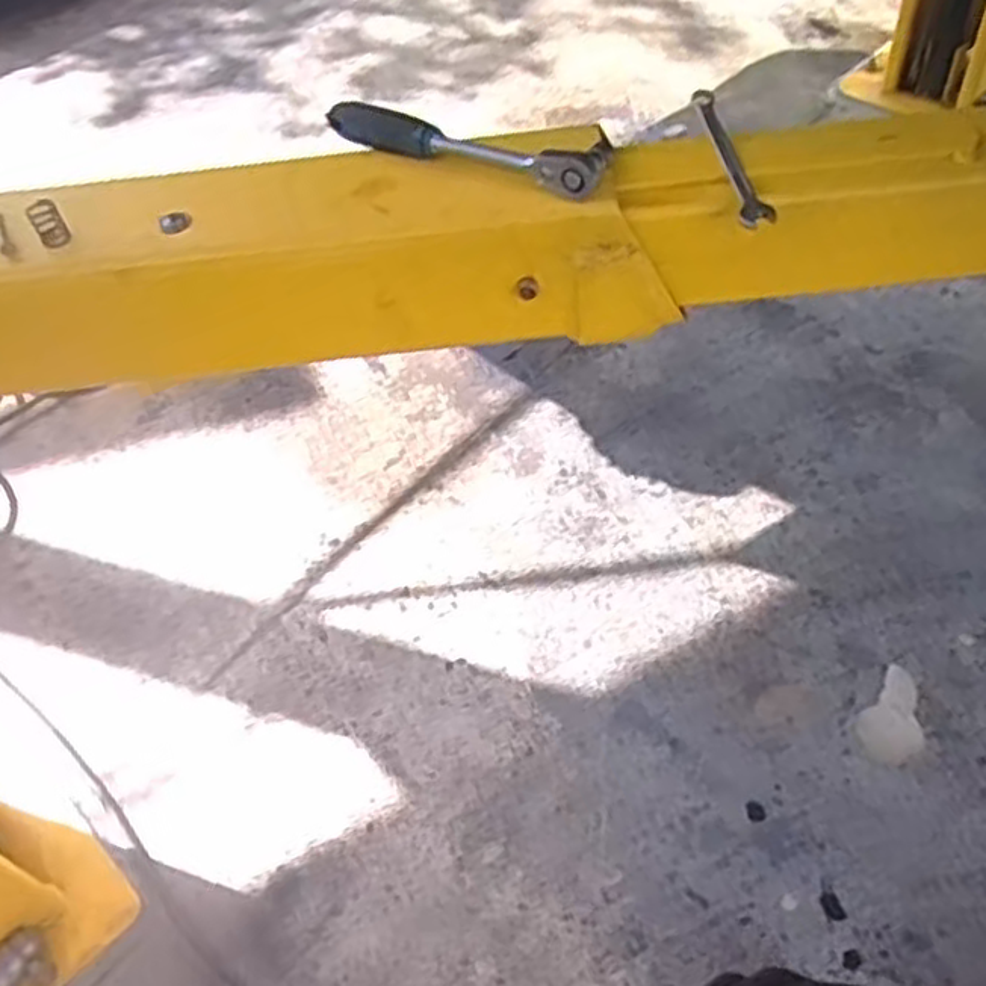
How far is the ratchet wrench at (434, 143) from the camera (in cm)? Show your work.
Opposite edges: (333, 129), (607, 168)
Physical span across the view ≈ 17.2 cm
Apparent span = √((607 − 333)² + (168 − 129)²) = 277 px
Focal length ≈ 950 px
Distance from the camera = focal length × physical span / apparent span = 950 × 17.2 / 277 = 59.0 cm
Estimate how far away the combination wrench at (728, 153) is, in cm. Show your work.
Opposite edges: (695, 91), (761, 222)
Physical span across the view ≈ 9.1 cm
Apparent span = √((761 − 695)² + (222 − 91)²) = 147 px
Distance from the camera = focal length × physical span / apparent span = 950 × 9.1 / 147 = 58.8 cm
